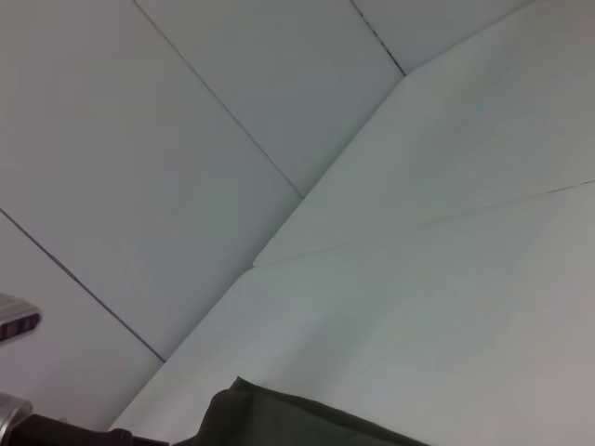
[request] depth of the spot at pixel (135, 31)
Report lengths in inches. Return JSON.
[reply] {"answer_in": 36.2}
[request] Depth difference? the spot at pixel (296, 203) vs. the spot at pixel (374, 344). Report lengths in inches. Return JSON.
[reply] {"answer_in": 21.8}
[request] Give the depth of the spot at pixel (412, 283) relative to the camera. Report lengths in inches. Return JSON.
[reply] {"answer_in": 20.9}
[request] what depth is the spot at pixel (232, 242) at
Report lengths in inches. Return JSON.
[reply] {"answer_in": 38.1}
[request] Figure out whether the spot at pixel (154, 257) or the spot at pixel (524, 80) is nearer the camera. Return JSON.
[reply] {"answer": "spot at pixel (524, 80)"}
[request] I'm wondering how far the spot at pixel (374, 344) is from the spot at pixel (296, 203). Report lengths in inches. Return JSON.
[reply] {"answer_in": 22.7}
